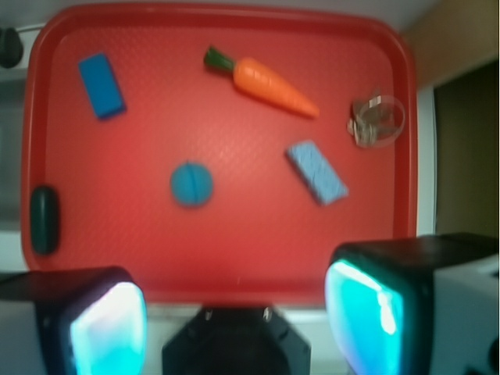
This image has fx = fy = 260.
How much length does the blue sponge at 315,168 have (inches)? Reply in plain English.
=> In the real world, the longest dimension of the blue sponge at 315,168 is about 2.7 inches.
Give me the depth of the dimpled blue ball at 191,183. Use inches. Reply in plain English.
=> Relative to the camera, the dimpled blue ball at 191,183 sits at a depth of 9.1 inches.
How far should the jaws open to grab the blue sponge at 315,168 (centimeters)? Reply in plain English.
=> The blue sponge at 315,168 measures 2.8 centimeters across.
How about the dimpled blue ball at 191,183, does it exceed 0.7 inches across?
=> yes
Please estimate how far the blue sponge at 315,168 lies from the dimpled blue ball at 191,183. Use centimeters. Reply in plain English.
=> The distance of the blue sponge at 315,168 from the dimpled blue ball at 191,183 is about 12.0 centimeters.
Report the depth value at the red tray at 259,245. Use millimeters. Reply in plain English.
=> In camera coordinates, the red tray at 259,245 has a depth of 267 millimeters.
